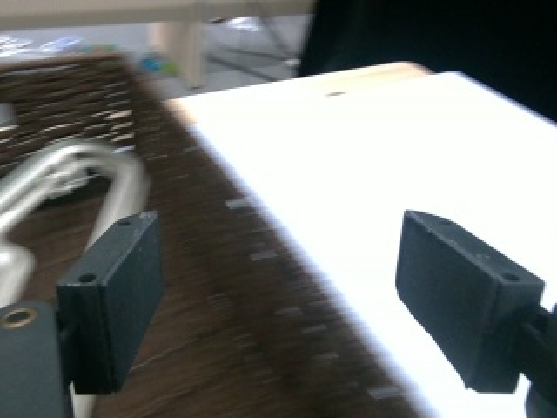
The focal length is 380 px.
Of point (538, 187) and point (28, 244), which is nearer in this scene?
point (28, 244)

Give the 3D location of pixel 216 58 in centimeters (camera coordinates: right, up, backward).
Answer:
(-34.3, 82.9, -205.8)

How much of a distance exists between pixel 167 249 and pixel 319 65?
1400 mm

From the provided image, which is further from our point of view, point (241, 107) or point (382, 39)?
point (382, 39)

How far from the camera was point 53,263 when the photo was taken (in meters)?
0.266

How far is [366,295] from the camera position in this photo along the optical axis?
30.7 centimetres

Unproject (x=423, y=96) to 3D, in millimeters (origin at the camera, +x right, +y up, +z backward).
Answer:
(225, 175, -605)

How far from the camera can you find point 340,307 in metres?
0.158

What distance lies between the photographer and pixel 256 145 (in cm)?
42.6

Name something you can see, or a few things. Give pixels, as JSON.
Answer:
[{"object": "hangers", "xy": [13, 216]}]

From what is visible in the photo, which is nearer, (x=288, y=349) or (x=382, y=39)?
(x=288, y=349)

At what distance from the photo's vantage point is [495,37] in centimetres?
107.7

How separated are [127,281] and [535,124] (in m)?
0.692

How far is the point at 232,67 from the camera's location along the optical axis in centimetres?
201.0

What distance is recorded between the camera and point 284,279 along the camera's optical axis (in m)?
0.187

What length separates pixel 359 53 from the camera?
1.485 meters

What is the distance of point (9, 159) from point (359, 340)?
28.6 cm

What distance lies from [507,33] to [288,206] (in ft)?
3.358
